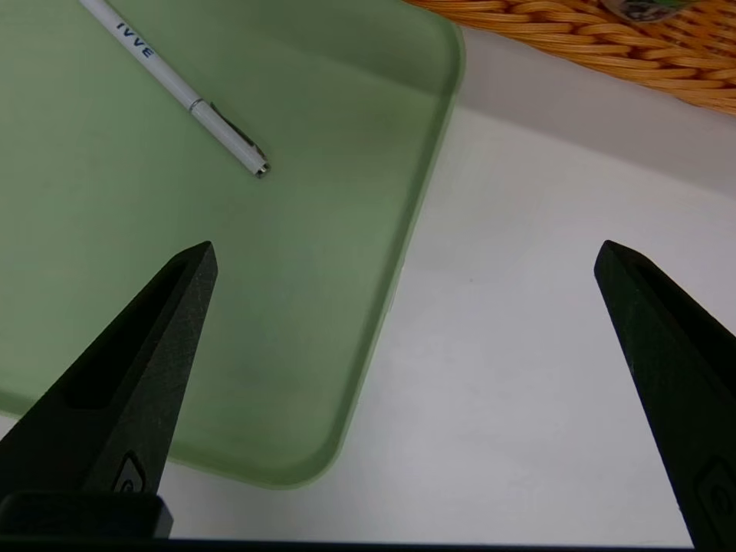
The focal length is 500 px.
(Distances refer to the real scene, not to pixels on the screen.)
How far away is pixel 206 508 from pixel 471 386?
0.550 feet

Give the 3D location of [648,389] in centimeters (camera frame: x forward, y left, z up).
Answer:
(9.5, -5.3, -2.2)

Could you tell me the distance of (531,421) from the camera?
0.942ft

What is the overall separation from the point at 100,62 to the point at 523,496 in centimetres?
33.2

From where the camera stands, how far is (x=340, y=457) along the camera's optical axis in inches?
11.18

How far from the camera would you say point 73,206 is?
25.8cm

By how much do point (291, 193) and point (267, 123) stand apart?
38 millimetres

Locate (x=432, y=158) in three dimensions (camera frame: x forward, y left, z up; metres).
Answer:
(0.265, -0.034, 0.063)

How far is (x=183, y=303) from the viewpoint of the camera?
0.097 meters

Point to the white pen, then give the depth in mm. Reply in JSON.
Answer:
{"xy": [173, 79], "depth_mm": 250}

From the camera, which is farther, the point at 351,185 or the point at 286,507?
the point at 286,507

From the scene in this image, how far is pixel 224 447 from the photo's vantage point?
10.96 inches

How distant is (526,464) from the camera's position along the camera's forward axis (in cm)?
29.0

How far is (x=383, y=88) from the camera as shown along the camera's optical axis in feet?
0.851

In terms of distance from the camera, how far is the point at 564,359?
284 mm

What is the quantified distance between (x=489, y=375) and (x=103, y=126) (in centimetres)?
24.7
